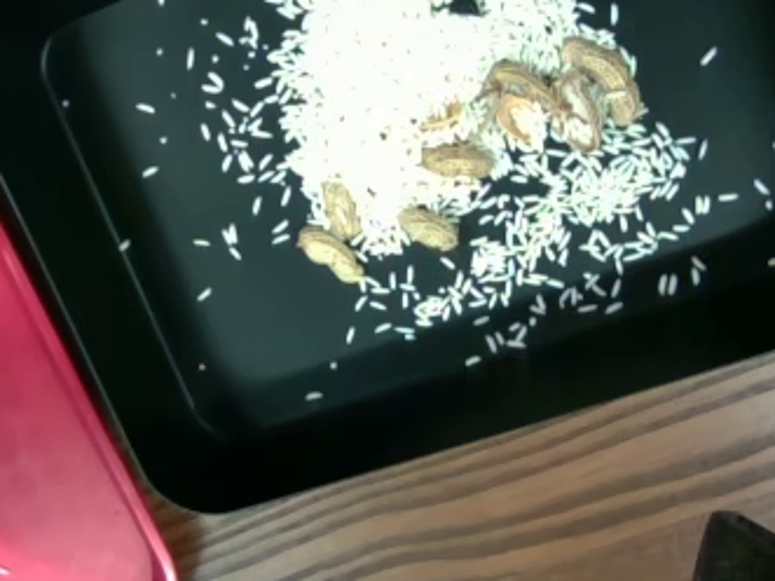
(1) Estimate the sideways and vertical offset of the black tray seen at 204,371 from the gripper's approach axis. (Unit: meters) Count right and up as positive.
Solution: (-0.049, -0.087)
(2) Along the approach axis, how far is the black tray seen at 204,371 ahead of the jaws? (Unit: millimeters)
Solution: 177
